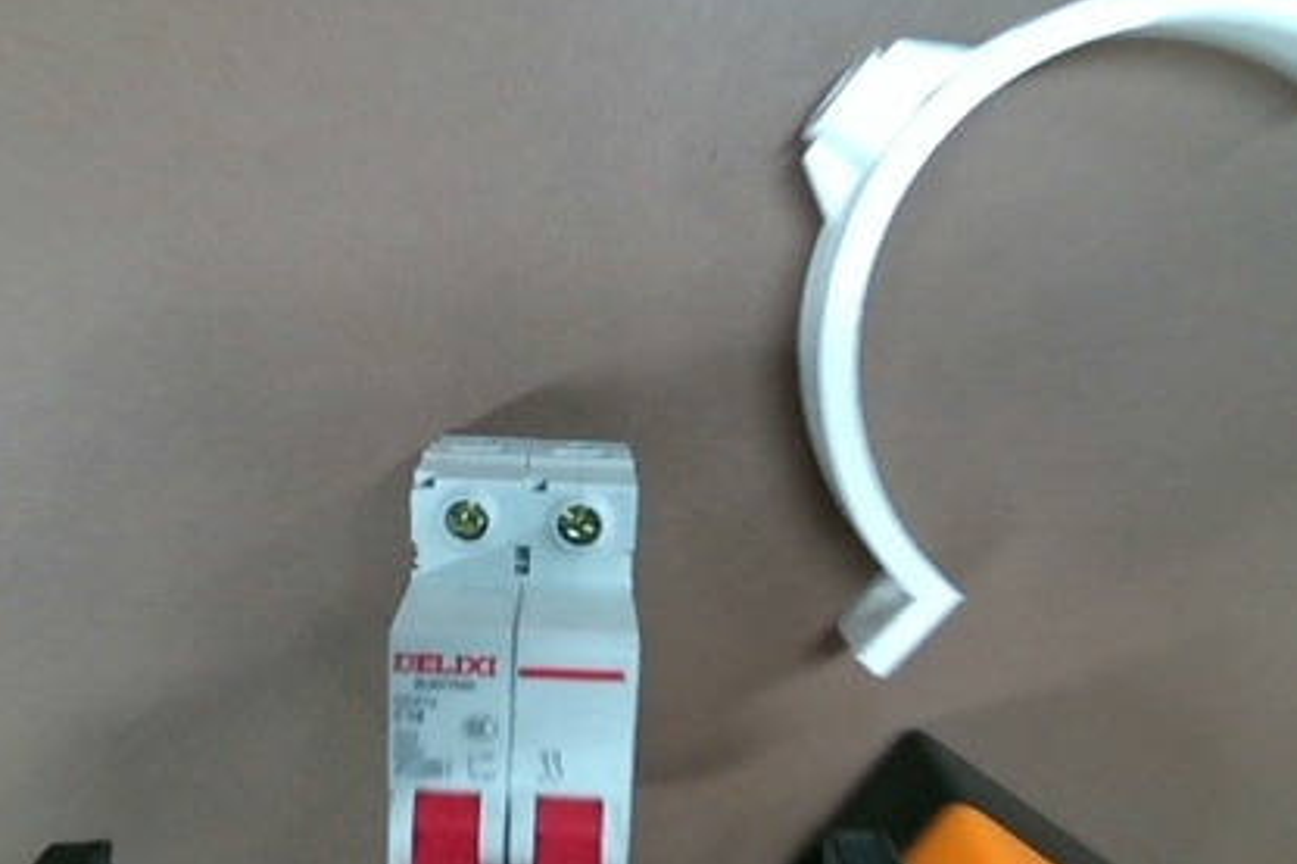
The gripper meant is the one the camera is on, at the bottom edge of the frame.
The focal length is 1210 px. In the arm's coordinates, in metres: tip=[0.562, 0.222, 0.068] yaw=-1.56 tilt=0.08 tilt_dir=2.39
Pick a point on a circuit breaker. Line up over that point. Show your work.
Circuit breaker: pixel (515, 678)
Going straight down, the gripper lands at: (477, 826)
Gap right in the image ≈ 0.006 m
Gap up in the image ≈ 0.021 m
Image right, in the arm's axes = (cos(yaw), sin(yaw)) = (cos(-1.56), sin(-1.56)) = (0.011, -1.000)
Image up, in the arm's axes = (-sin(yaw), cos(yaw)) = (1.000, 0.011)
Move = gap right × image right + gap up × image up = 0.006 × (0.011, -1.000) + 0.021 × (1.000, 0.011) = (0.021, -0.006) m
Goal = tip + move = (0.562, 0.222) + (0.021, -0.006) = (0.583, 0.216) m
Distance to move = √(0.021² + (-0.006)²) = 0.022 m
Already lined up (within 0.02 m)? 0.022 ≥ 0.02, so no
